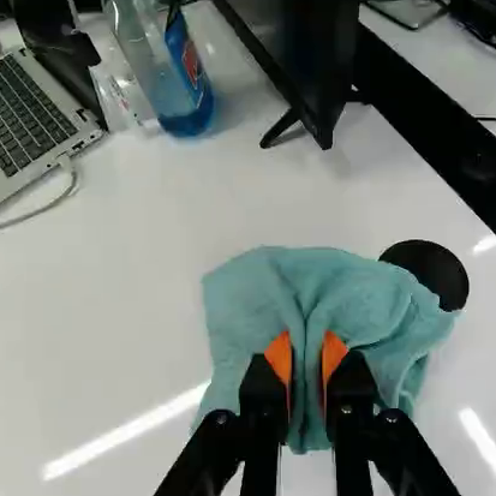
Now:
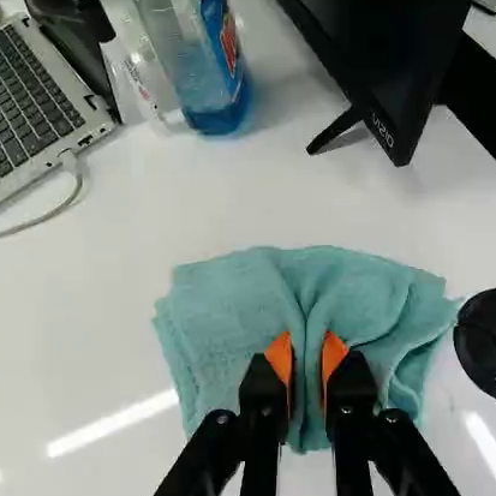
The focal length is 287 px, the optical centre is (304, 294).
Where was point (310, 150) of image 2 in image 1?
[262, 145]
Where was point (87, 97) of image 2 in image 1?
[78, 111]
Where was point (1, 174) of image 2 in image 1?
[9, 175]
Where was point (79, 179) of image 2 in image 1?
[74, 176]
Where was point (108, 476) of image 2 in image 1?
[104, 395]
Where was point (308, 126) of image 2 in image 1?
[259, 125]
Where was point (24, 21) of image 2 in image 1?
[21, 51]
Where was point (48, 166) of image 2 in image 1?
[48, 167]
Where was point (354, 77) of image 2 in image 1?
[288, 84]
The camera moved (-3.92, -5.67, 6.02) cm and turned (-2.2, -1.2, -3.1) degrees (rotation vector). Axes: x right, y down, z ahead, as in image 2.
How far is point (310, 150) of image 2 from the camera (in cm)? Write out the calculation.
Match in image 1: (262, 145)
Lens distortion: small
Corrected for the turn = (262, 145) rotated by (2.2, 1.2, 3.1) degrees = (276, 129)
Disparity in x = 276 − 310 = -34 px
Pixels from centre = 276 − 304 = -28 px
Depth = (focal length × move right − pixels from centre × move ahead) / disparity = (287 × (-3.92) − (-28) × 6.02) / (-34) = (-1125.04 − (-168.56)) / (-34) = -956.48 / (-34) = 28.1 cm
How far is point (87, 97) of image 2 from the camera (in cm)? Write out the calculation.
Match in image 1: (78, 111)
Lens distortion: too large to triangulate
Depth ≈ 30.7 cm
